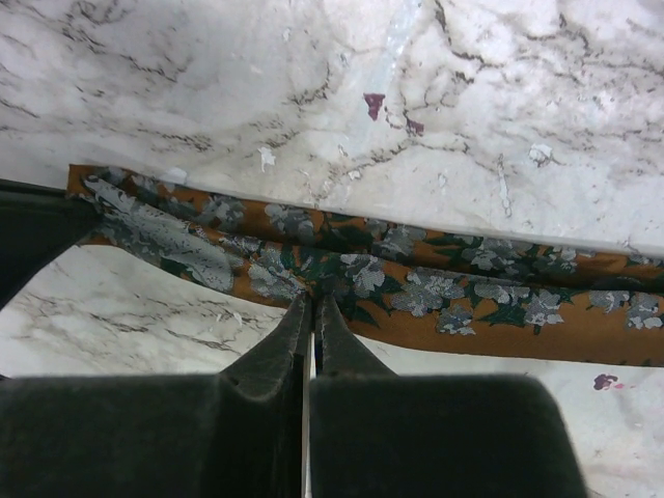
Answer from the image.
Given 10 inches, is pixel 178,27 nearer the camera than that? yep
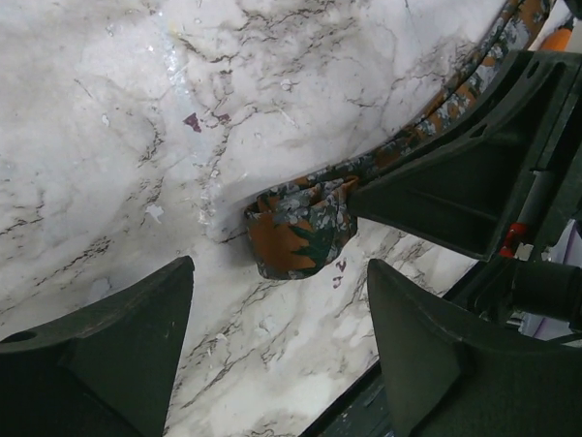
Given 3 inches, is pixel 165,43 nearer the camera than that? nope
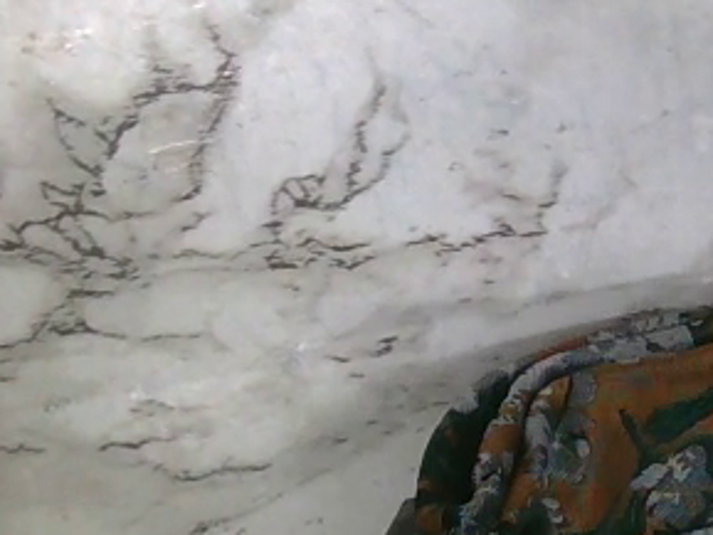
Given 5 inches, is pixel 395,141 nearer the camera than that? nope
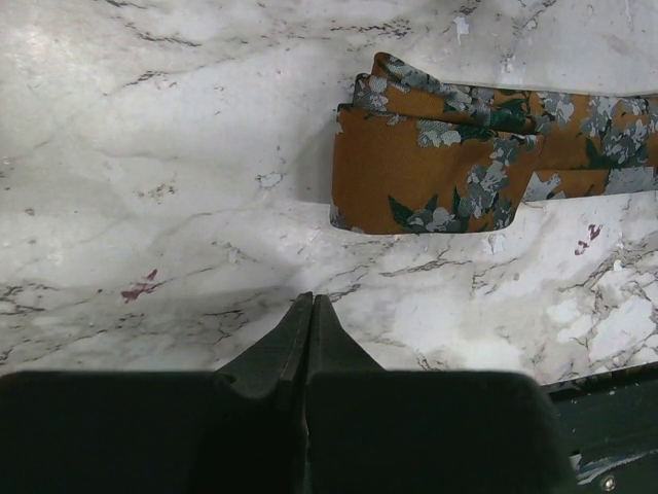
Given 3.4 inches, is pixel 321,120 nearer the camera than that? nope
